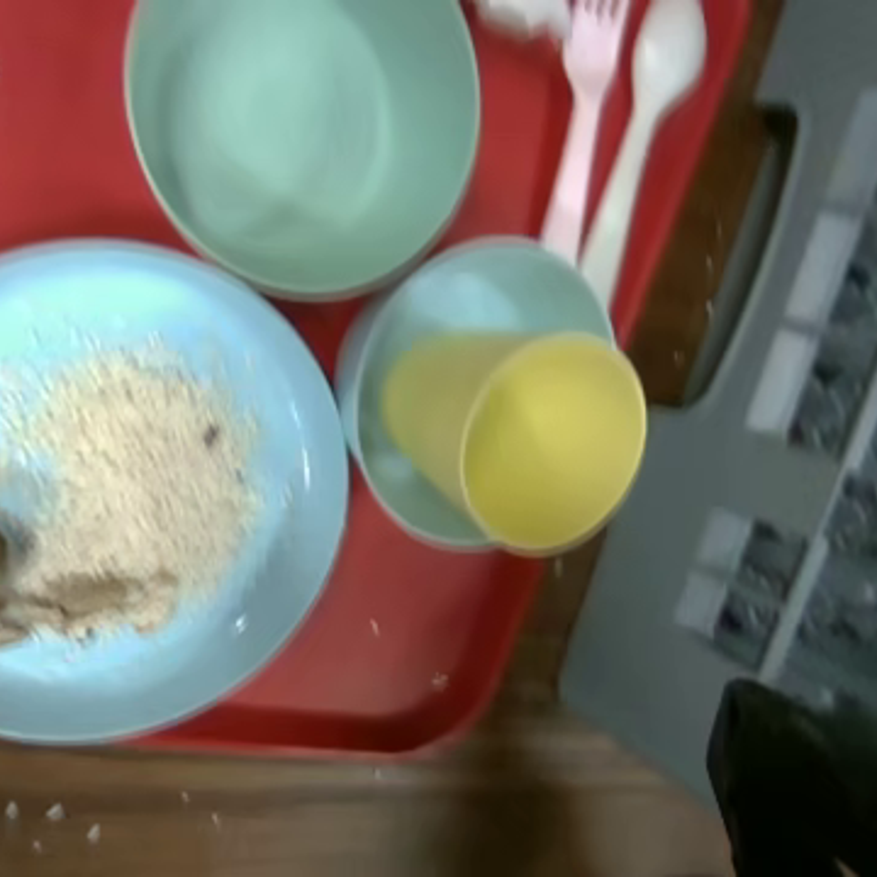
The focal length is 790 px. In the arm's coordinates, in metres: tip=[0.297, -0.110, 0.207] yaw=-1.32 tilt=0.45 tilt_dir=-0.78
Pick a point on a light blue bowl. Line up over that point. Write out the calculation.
Light blue bowl: pixel (54, 300)
Spot straight below the gripper: (107, 407)
Gap right in the image ≈ -0.015 m
Gap up in the image ≈ 0.038 m
Image right, in the arm's axes = (cos(yaw), sin(yaw)) = (cos(-1.32), sin(-1.32)) = (0.248, -0.969)
Image up, in the arm's axes = (-sin(yaw), cos(yaw)) = (0.969, 0.248)
Move = gap right × image right + gap up × image up = -0.015 × (0.248, -0.969) + 0.038 × (0.969, 0.248) = (0.033, 0.024) m
New position = tip + move = (0.297, -0.110) + (0.033, 0.024) = (0.330, -0.086) m
Distance to move = √(0.033² + 0.024²) = 0.041 m
Lined up already (within 0.02 m)? 0.041 ≥ 0.02, so no
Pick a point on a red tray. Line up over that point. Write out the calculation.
Red tray: pixel (6, 149)
Spot straight below the gripper: (107, 407)
Gap right in the image ≈ -0.027 m
Gap up in the image ≈ 0.087 m
Image right, in the arm's axes = (cos(yaw), sin(yaw)) = (cos(-1.32), sin(-1.32)) = (0.248, -0.969)
Image up, in the arm's axes = (-sin(yaw), cos(yaw)) = (0.969, 0.248)
Move = gap right × image right + gap up × image up = -0.027 × (0.248, -0.969) + 0.087 × (0.969, 0.248) = (0.078, 0.048) m
New position = tip + move = (0.297, -0.110) + (0.078, 0.048) = (0.375, -0.062) m
Distance to move = √(0.078² + 0.048²) = 0.092 m
Lined up already (within 0.02 m)? 0.092 ≥ 0.02, so no
